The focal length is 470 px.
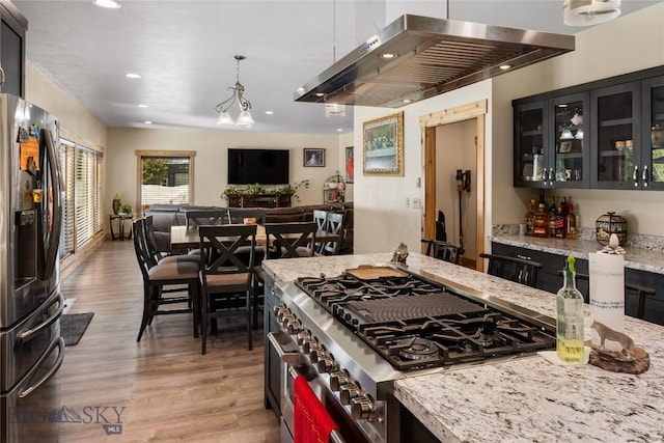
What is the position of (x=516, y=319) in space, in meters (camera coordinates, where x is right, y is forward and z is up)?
(0.59, 1.50, -0.31)

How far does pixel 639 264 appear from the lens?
272 centimetres

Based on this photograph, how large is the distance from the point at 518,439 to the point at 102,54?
16.5ft

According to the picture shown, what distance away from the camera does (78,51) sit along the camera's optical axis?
4.50 meters

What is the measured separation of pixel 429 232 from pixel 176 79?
3.50 m

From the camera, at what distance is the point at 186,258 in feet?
14.9

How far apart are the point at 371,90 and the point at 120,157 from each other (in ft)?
32.5

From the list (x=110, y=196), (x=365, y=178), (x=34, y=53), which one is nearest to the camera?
(x=34, y=53)

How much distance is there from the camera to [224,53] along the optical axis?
451 cm

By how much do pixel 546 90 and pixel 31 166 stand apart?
3863 mm

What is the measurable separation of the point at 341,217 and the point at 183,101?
3.90 metres

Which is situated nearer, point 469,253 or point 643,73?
point 643,73

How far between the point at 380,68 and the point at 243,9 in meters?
2.08

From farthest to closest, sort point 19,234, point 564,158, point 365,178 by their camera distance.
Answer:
point 365,178, point 564,158, point 19,234

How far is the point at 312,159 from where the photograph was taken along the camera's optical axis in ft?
39.3

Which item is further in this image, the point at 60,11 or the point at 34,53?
the point at 34,53

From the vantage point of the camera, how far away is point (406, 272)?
7.47 ft

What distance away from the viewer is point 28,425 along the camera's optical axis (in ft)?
6.41

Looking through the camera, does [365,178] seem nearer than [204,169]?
Yes

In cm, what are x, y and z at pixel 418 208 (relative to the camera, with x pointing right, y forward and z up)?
(91, 489, 14)

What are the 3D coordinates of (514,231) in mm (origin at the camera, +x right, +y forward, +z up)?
(1590, 4062, -91)

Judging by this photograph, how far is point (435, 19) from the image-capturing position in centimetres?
136

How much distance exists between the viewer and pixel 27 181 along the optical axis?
195 cm
